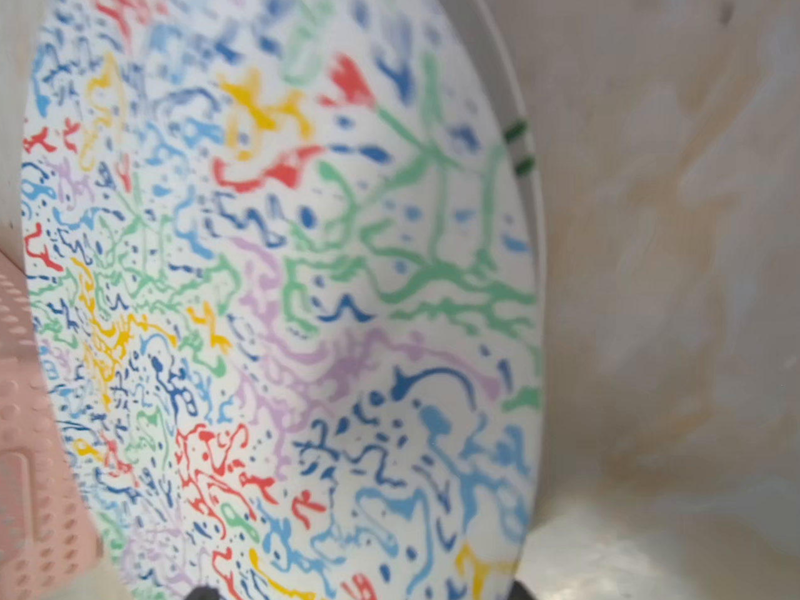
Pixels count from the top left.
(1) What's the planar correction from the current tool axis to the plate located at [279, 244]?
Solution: left 2.0 cm; up 6.1 cm
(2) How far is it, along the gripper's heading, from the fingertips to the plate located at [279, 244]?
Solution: 4.9 cm
